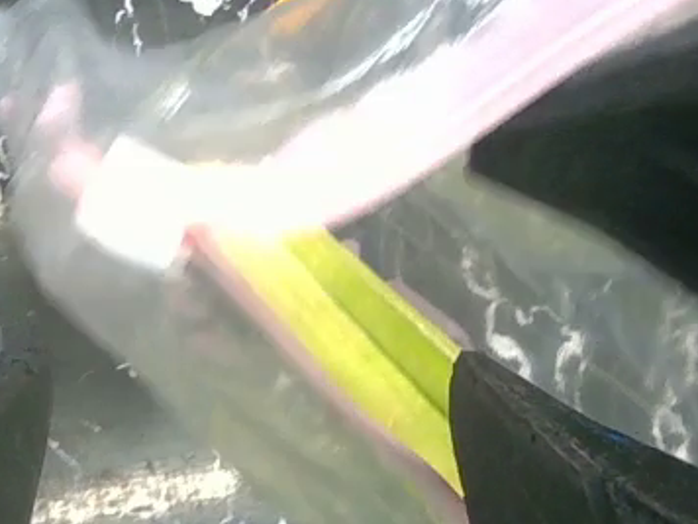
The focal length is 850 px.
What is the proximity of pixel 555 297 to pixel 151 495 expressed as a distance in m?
0.26

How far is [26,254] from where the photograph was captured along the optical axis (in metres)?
0.40

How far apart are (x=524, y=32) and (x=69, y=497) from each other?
1.170 ft

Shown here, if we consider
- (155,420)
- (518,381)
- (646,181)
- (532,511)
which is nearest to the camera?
(532,511)

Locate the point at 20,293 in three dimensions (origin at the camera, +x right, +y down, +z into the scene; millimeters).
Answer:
(-162, 15, 402)

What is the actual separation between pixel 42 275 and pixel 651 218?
313 millimetres

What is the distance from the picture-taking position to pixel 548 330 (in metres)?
0.52

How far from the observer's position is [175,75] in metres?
0.44

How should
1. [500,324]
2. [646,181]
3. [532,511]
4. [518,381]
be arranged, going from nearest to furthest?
[532,511]
[518,381]
[646,181]
[500,324]

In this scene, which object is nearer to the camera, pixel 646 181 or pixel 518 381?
pixel 518 381

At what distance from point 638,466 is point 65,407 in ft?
1.18

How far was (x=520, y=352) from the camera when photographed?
50.7 cm

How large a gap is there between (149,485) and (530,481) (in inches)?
13.60

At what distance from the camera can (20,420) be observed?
12.8 cm

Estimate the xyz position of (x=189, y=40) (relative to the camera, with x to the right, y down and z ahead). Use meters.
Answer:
(-0.085, -0.117, 0.444)

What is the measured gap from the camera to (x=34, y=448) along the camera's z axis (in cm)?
13.8

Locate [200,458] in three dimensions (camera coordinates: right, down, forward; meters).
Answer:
(-0.077, 0.101, 0.432)

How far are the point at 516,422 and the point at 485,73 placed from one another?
0.166ft

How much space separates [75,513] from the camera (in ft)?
1.33

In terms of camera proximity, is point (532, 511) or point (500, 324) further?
point (500, 324)

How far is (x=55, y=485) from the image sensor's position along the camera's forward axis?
0.40 m

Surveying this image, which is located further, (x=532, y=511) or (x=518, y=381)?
(x=518, y=381)

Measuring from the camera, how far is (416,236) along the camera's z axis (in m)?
0.49
